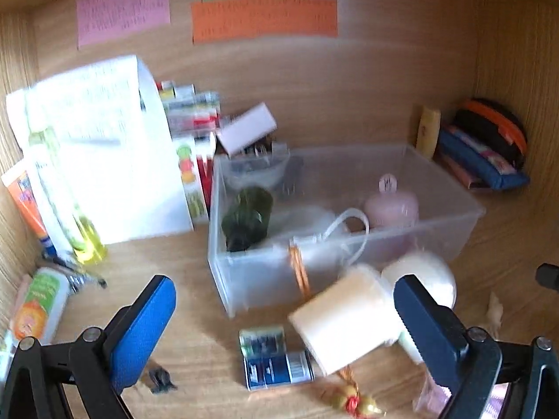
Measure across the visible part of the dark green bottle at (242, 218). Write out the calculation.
Physical span ≈ 3.9 cm
Opposite edges: (225, 215), (268, 223)
Apparent span = sqrt((268 - 225)^2 + (223 - 215)^2) = 44 px
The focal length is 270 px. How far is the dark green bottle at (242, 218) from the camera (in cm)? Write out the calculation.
Distance = focal length * physical span / apparent span = 270 * 3.9 / 44 = 23.9 cm
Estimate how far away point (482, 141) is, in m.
0.371
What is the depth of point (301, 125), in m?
0.415
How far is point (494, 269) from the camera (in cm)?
23.8
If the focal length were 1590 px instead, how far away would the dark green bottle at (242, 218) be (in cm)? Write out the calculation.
Distance = focal length * physical span / apparent span = 1590 * 3.9 / 44 = 140.9 cm
